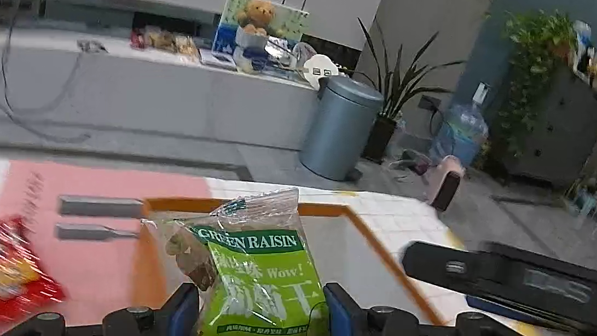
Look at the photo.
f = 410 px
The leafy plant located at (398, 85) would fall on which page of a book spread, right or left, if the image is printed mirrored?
Left
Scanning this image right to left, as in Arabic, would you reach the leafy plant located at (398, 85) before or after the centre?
Before
